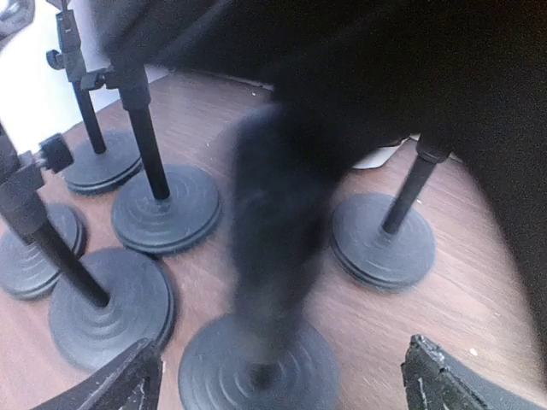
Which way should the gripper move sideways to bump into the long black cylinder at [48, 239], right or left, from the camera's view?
left
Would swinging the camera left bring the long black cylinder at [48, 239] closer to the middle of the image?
yes
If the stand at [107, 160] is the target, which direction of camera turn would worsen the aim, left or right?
right
